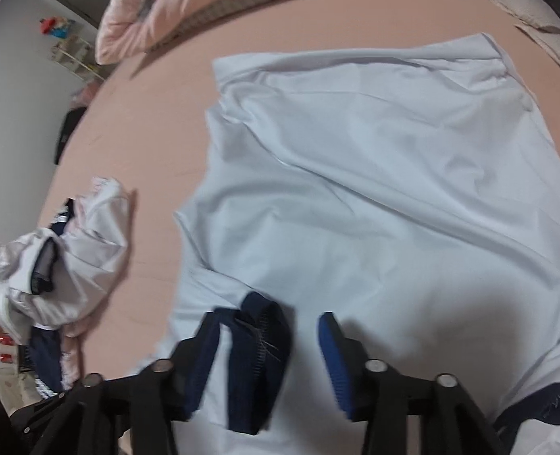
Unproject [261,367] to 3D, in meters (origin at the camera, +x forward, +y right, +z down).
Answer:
(0.118, -0.010, 0.075)

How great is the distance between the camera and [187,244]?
19.2cm

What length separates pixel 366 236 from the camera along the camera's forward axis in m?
0.147

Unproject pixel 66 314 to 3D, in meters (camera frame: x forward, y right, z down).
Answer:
(0.219, -0.277, 0.104)

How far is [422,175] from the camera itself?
0.145 metres

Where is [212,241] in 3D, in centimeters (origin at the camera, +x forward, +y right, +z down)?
(18.3, -5.1, 1.0)

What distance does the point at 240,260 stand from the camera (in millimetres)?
170

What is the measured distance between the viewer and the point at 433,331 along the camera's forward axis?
0.346 ft

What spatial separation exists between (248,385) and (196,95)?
0.379 metres

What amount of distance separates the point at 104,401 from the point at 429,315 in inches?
5.86

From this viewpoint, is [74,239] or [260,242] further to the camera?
[74,239]

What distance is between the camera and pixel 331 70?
214mm

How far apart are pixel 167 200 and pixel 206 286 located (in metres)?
0.140

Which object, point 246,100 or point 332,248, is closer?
point 332,248

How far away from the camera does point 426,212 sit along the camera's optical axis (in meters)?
0.131

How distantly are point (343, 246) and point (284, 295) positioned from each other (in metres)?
0.046

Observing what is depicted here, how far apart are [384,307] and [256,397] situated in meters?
0.087

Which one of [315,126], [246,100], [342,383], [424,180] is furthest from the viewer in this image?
[246,100]

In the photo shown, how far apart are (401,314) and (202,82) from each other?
40.6 cm

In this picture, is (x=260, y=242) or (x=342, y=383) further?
(x=260, y=242)

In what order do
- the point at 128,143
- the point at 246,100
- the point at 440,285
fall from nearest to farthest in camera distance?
the point at 440,285
the point at 246,100
the point at 128,143

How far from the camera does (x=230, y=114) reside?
0.727 feet

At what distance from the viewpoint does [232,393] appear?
4.53 inches
